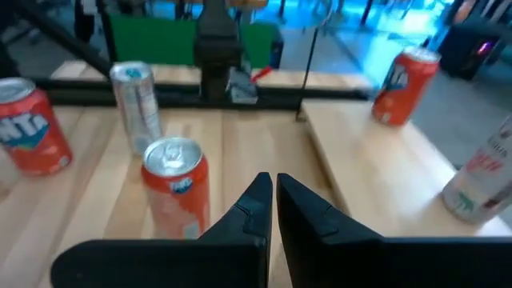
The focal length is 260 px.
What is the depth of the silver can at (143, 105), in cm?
33.7
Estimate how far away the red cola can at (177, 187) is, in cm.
23.9
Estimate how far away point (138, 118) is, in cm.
35.8
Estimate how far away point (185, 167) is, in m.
0.238
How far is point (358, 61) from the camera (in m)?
2.950
